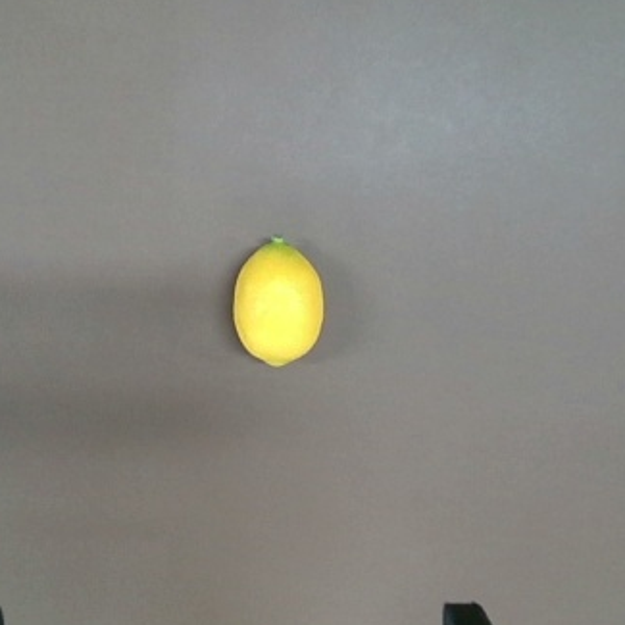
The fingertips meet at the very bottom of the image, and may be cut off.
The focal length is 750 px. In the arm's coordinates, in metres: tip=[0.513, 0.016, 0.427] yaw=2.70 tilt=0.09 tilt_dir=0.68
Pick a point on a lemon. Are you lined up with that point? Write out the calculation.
Lemon: pixel (277, 295)
Going straight down, the gripper lands at: (274, 334)
Offset right in the picture ≈ 0.003 m
Offset up in the picture ≈ 0.027 m
Picture right, in the arm's axes = (cos(yaw), sin(yaw)) = (cos(2.70), sin(2.70)) = (-0.904, 0.427)
Picture up, in the arm's axes = (-sin(yaw), cos(yaw)) = (-0.427, -0.904)
Move = offset right × picture right + offset up × picture up = 0.003 × (-0.904, 0.427) + 0.027 × (-0.427, -0.904) = (-0.014, -0.023) m
Target = tip + move = (0.513, 0.016) + (-0.014, -0.023) = (0.499, -0.007) m
Length of the move = √((-0.014)² + (-0.023)²) = 0.027 m
Lined up (within 0.02 m)? 0.027 ≥ 0.02, so no
